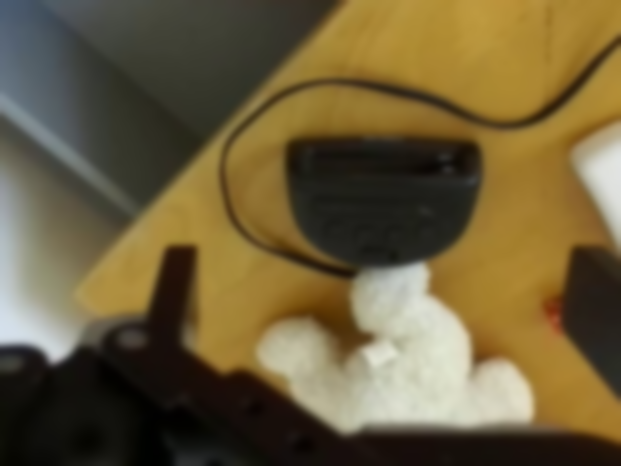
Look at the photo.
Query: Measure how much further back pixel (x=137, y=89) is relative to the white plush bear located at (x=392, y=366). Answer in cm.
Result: 20.5
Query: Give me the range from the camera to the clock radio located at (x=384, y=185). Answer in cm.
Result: 34.1
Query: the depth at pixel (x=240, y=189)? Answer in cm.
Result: 39.5
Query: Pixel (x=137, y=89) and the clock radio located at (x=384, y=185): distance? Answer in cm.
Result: 32.6
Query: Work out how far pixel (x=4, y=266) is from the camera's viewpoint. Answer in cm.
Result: 47.9
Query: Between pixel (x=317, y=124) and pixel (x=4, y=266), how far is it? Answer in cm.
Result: 26.1
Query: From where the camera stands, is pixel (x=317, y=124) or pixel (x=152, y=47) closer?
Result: pixel (x=317, y=124)
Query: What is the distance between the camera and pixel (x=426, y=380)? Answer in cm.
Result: 38.2
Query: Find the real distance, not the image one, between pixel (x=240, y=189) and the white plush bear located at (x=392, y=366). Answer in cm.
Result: 12.8
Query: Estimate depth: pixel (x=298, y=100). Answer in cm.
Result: 36.6
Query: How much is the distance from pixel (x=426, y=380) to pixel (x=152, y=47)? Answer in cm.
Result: 37.0
